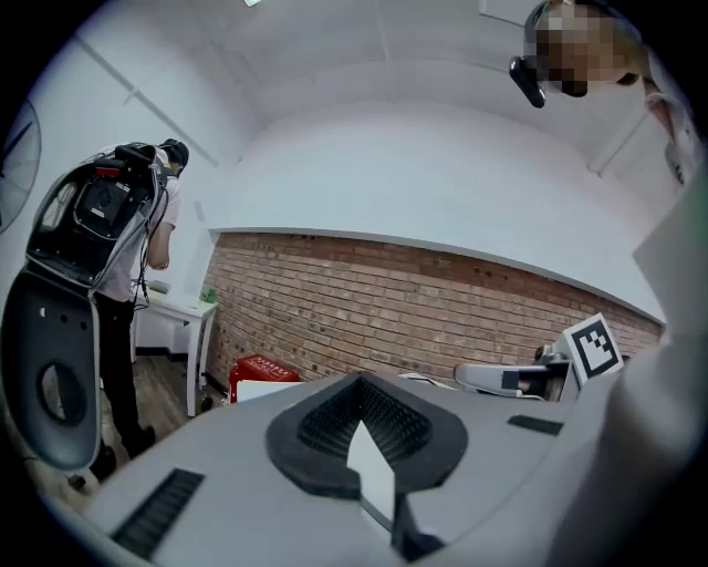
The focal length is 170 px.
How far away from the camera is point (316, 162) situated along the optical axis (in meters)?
1.14

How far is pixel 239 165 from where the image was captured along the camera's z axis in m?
1.49

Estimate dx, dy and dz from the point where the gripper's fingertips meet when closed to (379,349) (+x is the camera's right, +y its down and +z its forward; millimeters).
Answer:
(125, 299, 763)

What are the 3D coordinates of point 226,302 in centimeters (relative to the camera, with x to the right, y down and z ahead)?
(-111.8, 15.7, 123.3)

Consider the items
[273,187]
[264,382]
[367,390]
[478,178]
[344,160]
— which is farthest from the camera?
[273,187]

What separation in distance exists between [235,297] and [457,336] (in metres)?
1.61

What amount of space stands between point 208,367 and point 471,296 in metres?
2.13

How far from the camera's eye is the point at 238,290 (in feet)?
4.01

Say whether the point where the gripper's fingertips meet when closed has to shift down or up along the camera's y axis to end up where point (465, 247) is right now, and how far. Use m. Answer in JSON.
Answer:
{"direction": "up", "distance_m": 0.243}

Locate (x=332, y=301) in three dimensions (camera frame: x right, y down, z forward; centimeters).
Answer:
(-14.0, 10.3, 100.0)

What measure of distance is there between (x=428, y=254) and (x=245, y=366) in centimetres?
127.8

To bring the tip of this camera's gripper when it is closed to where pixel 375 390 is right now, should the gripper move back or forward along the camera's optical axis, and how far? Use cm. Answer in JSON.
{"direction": "back", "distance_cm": 2.3}

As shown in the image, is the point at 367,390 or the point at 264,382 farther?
the point at 264,382

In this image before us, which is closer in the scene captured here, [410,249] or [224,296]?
[410,249]

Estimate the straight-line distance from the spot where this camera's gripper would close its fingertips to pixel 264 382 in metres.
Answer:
0.43

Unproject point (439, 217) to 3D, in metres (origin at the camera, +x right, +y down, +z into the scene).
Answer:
(0.455, -0.364, 0.814)

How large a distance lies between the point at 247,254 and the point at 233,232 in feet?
1.10

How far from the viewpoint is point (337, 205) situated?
3.233 ft

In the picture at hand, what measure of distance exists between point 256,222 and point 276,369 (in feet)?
3.53

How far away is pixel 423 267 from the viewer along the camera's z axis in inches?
36.11

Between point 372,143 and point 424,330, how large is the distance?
4.474 feet

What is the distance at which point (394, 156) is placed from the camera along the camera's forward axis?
97.3 cm

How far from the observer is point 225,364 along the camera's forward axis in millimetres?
1100

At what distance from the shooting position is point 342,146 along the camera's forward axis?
1116 mm

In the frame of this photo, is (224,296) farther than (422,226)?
Yes

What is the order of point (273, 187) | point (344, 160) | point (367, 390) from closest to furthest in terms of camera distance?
point (367, 390) → point (344, 160) → point (273, 187)

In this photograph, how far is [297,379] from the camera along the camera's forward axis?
91.0 centimetres
